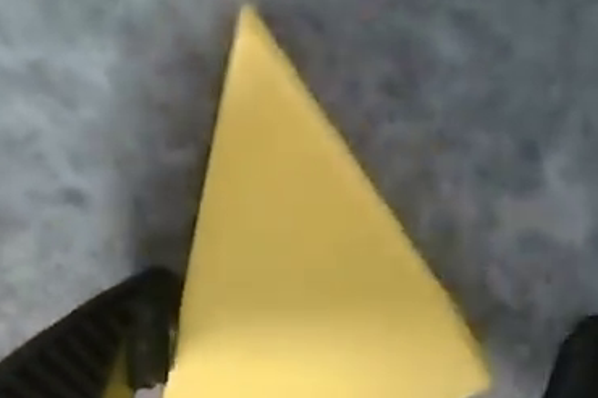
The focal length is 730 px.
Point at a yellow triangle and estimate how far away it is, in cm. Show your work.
Pixel: (324, 338)
Edge pixels: (190, 264), (461, 319)
Size in pixels = √((461 − 190)² + (319 − 264)²) = 277 px
True size ≈ 3.9 cm
Depth = focal length × true size / size in pixels = 730 × 3.9 / 277 = 10.3 cm
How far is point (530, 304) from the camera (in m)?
0.11
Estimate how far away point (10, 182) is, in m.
0.10
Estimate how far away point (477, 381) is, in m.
0.10
